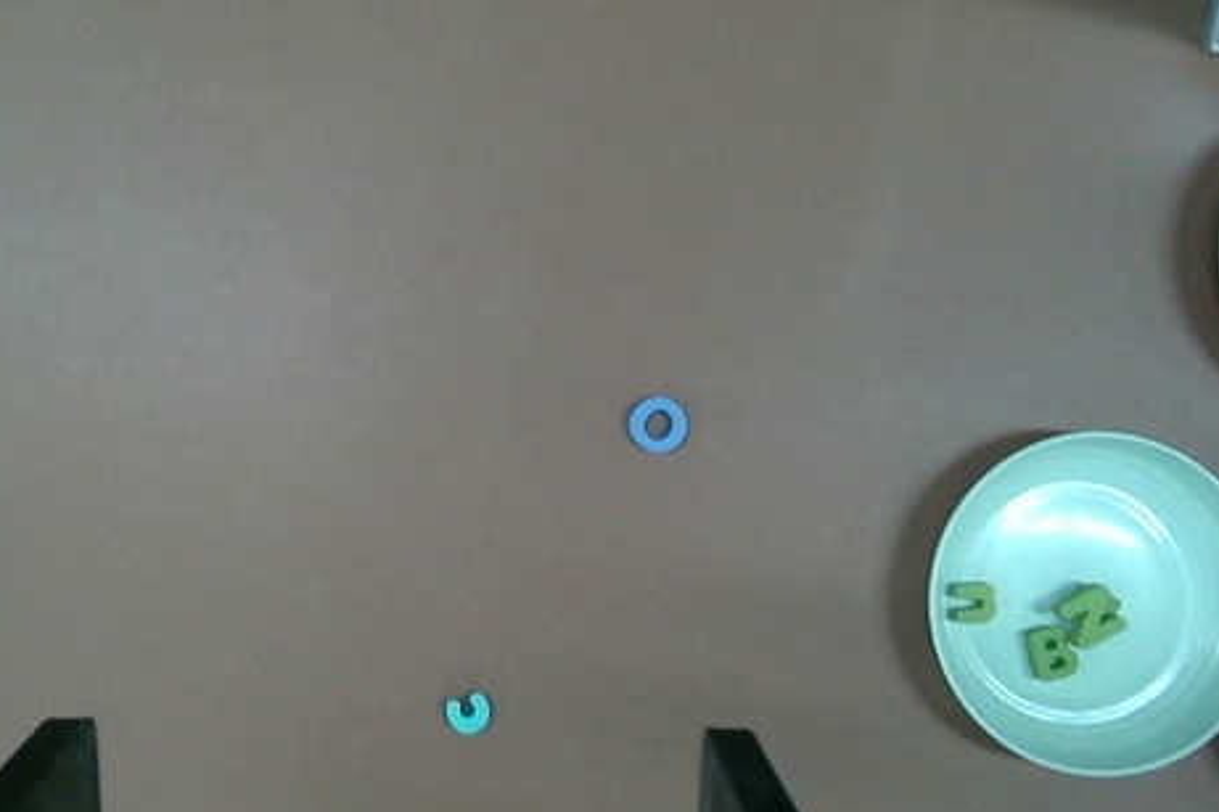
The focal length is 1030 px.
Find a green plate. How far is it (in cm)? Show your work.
Pixel: (1106, 649)
Edges: (1100, 432), (1100, 773)
Apparent span = 773 - 432 = 341 px
Physical span ≈ 19.7 cm
Depth = focal length * physical span / apparent span = 1030 * 19.7 / 341 = 59.5 cm
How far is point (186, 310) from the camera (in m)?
0.62
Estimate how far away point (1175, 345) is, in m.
0.62
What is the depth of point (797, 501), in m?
0.62
